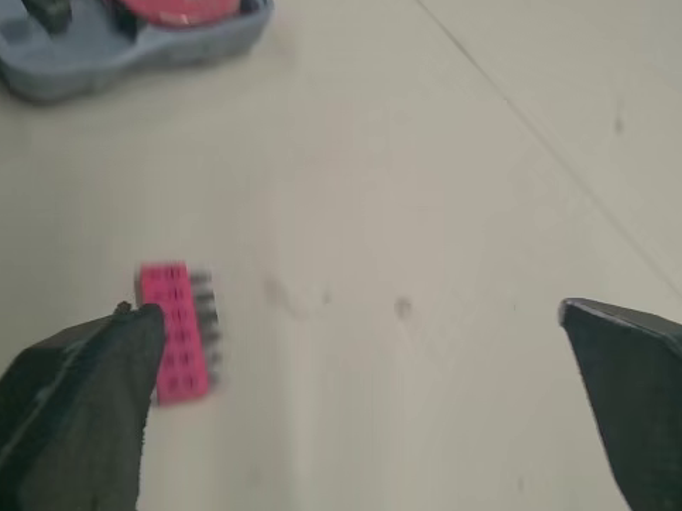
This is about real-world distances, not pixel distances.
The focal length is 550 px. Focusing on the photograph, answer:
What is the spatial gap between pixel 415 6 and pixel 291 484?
282 millimetres

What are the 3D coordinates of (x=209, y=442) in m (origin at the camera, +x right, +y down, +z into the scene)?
(-0.044, 0.062, 0.186)

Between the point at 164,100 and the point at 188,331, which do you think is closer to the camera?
the point at 188,331

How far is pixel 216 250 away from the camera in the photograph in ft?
0.718

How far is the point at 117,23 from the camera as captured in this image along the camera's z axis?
24.8 cm

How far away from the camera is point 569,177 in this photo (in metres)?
0.316

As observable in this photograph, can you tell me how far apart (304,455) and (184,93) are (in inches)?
6.37

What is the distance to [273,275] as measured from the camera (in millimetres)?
222

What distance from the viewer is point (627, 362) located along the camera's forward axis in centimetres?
8.2

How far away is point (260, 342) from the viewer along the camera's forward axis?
0.682 ft

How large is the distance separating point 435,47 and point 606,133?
0.118 m

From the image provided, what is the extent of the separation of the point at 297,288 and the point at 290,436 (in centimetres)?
5.7

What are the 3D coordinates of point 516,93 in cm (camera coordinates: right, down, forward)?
(10.3, -9.5, 33.6)

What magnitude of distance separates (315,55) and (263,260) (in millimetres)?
125

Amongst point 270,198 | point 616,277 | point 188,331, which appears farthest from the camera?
point 616,277

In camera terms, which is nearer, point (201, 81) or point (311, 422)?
point (311, 422)

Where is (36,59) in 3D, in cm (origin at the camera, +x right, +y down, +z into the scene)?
(-12.4, -7.9, 22.6)

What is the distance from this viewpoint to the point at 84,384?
0.066 metres

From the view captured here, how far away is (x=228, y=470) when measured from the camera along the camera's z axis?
0.184m

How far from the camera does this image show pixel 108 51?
0.241 metres

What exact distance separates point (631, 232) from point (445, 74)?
0.135 metres

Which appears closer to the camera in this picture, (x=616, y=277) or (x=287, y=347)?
(x=287, y=347)

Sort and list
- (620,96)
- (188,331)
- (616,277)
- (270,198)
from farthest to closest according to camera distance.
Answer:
(620,96) → (616,277) → (270,198) → (188,331)
